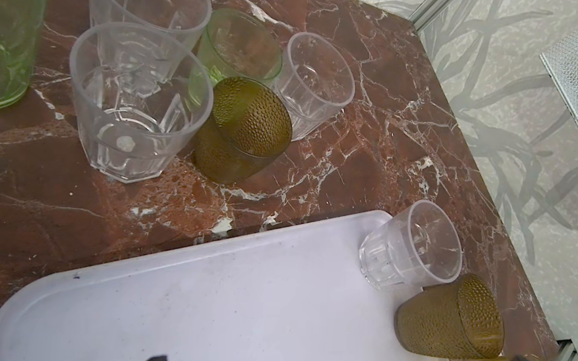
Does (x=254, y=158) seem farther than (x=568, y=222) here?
No

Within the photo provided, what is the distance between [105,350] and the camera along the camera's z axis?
244mm

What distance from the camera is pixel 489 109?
665mm

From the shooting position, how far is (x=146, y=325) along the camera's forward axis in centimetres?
26.0

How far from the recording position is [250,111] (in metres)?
0.315

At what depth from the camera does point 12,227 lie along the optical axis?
0.829 ft

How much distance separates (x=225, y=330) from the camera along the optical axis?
28.4 centimetres

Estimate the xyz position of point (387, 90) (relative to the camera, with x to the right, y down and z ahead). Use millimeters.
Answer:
(176, -148, 570)

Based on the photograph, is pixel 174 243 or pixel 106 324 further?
pixel 174 243

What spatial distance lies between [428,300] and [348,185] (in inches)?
6.46

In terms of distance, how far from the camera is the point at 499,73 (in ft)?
2.114

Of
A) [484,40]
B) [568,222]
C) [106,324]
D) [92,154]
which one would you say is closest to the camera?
[106,324]

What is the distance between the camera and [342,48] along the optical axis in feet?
1.788

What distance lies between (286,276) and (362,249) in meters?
0.105

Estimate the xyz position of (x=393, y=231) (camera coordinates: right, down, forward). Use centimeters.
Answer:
(11.2, 5.0, 33.6)

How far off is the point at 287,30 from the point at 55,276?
0.389m

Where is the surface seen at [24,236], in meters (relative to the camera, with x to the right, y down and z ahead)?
(-0.173, 0.036, 0.253)

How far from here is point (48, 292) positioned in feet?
0.793

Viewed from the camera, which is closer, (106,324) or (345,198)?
(106,324)

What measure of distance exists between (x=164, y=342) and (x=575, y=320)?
727 mm

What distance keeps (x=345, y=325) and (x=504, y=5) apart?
677 mm

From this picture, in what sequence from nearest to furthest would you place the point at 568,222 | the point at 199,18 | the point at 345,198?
the point at 199,18 < the point at 345,198 < the point at 568,222

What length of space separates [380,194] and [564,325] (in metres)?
0.501
